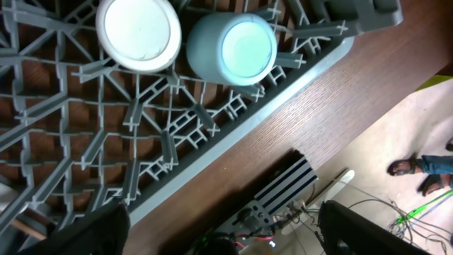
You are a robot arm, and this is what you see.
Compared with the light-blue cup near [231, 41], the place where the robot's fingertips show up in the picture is lower.
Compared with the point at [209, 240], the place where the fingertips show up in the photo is higher.
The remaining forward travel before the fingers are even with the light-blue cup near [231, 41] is 122 mm.
